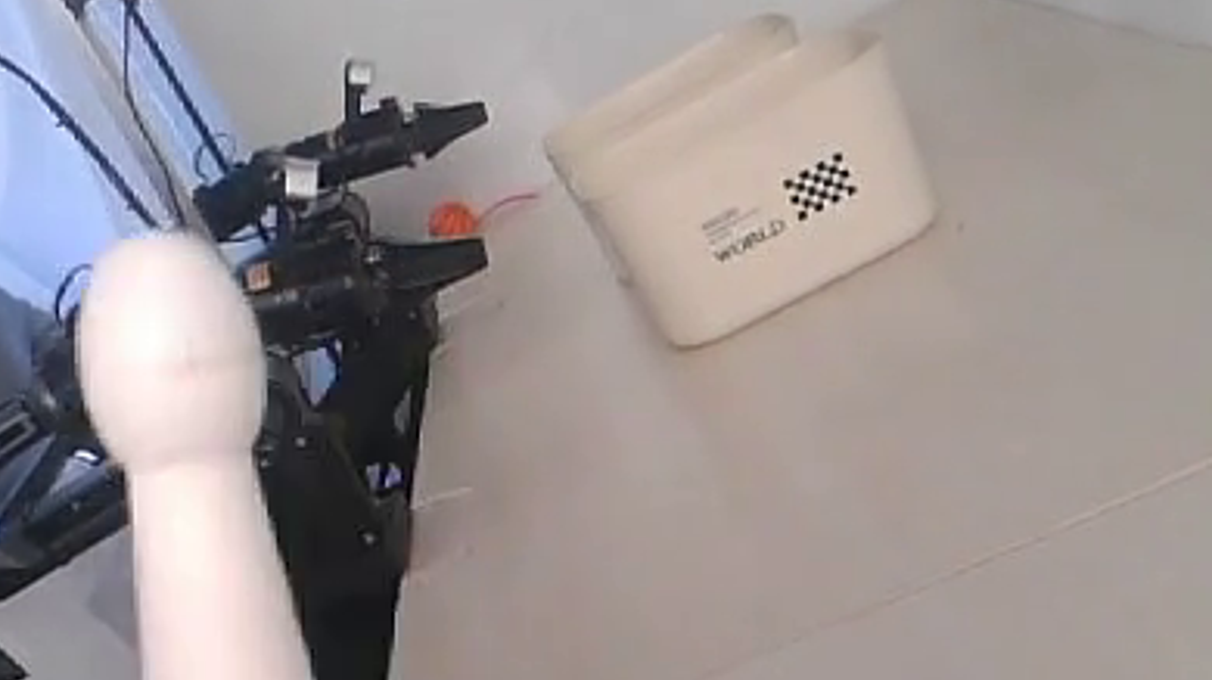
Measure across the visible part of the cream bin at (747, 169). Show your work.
Real span: about 23.2 cm
Opposite edges: (604, 244), (899, 97)
Apparent span = sqrt((899 - 604)^2 + (244 - 97)^2) = 330 px
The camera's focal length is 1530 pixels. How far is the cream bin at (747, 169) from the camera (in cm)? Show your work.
Depth = focal length * real span / apparent span = 1530 * 23.2 / 330 = 107.6 cm
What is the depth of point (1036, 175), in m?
1.113
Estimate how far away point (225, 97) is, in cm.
197.8
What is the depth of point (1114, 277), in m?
0.908
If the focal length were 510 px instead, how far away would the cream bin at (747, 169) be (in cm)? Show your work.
Depth = focal length * real span / apparent span = 510 * 23.2 / 330 = 35.9 cm
